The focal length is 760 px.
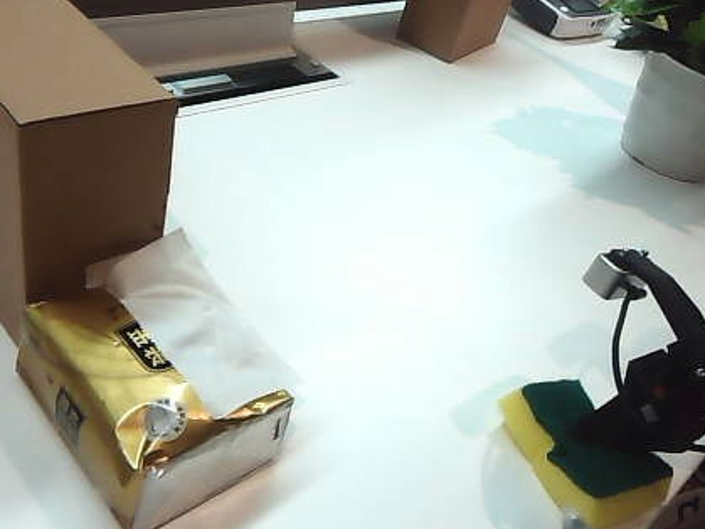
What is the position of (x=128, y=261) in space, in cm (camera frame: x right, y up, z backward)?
(-13.6, 0.2, -46.3)

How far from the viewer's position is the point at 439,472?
0.49m

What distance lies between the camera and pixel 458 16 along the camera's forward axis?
3.386 feet

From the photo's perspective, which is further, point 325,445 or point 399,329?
point 399,329

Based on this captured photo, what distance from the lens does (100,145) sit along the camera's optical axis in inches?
16.08

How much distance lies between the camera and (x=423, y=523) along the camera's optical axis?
46.2 centimetres

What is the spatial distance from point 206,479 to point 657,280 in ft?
1.00

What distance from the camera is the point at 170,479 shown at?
0.39 metres

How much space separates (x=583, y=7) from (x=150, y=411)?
115.0cm

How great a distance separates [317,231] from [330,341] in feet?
0.45

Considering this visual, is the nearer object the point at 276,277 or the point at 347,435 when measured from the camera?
the point at 347,435

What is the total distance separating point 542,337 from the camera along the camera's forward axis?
0.63m

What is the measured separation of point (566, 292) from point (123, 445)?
1.440ft

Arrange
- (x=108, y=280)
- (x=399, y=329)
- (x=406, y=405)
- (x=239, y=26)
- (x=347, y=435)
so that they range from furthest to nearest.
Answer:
(x=239, y=26), (x=399, y=329), (x=406, y=405), (x=347, y=435), (x=108, y=280)

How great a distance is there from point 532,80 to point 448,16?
0.16m

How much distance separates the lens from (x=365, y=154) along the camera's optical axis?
79.9cm

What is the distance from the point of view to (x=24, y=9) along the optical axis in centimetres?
46.1

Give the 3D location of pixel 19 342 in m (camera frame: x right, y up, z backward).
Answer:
(-0.208, -0.049, -0.476)

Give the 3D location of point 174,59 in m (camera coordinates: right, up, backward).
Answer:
(-0.201, 0.231, -0.851)

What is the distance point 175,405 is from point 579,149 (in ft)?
2.30

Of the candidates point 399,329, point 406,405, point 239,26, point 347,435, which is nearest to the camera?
point 347,435

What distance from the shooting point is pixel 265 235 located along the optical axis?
2.110 ft

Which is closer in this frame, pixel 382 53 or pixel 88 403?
pixel 88 403
